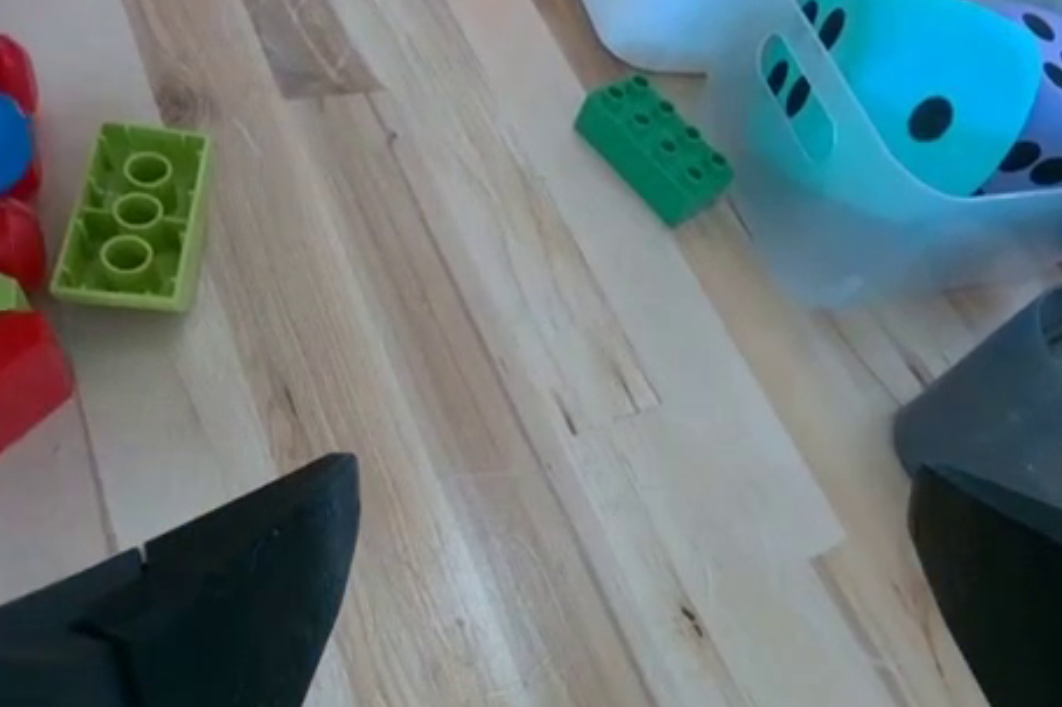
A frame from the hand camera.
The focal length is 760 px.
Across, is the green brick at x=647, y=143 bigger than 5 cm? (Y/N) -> N
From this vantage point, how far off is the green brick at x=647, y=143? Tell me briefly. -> The green brick at x=647, y=143 appears at a camera distance of 0.313 m.
